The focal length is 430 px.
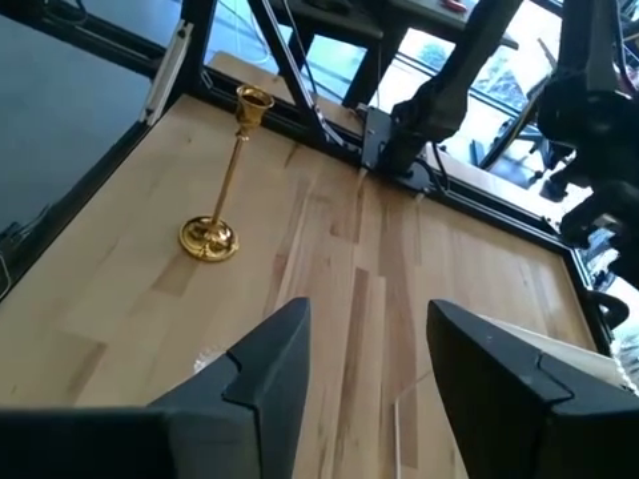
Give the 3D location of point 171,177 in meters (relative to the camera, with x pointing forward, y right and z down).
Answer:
(0.547, -0.185, -0.077)

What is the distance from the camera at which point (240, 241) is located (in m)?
0.520

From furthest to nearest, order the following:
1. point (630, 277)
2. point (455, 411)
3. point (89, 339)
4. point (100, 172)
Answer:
point (100, 172), point (89, 339), point (630, 277), point (455, 411)

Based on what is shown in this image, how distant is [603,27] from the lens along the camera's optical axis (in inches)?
16.13

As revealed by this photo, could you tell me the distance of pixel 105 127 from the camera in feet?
1.911

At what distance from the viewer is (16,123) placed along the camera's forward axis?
1564mm

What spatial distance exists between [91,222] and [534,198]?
2.643 ft

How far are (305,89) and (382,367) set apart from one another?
426 mm

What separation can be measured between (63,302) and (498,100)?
11.678 feet

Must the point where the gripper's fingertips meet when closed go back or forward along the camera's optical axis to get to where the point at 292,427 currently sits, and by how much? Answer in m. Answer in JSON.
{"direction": "back", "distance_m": 0.027}

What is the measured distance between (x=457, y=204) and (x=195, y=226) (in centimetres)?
45.8

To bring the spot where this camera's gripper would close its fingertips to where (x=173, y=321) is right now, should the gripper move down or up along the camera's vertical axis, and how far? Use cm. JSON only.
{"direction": "down", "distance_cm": 6.0}

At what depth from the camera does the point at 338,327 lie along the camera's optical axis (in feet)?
1.607

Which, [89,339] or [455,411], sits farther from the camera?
[89,339]

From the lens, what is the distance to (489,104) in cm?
339.6

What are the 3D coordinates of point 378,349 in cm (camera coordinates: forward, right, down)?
(49.0, 6.8, 12.5)

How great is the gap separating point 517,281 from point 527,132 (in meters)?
2.790

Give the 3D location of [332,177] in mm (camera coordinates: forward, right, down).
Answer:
(678, 20, -97)

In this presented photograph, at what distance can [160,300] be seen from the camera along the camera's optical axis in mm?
431

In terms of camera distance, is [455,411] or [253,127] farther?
[253,127]

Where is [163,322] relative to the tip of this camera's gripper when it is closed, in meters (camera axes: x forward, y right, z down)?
(0.308, -0.163, 0.061)

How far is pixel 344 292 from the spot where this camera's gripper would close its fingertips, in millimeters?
422

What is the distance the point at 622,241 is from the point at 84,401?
1.424 ft

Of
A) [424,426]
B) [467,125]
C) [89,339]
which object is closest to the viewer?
[89,339]

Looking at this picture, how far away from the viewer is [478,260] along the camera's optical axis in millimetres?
678

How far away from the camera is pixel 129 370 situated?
0.377m

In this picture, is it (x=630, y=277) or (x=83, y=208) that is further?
(x=83, y=208)
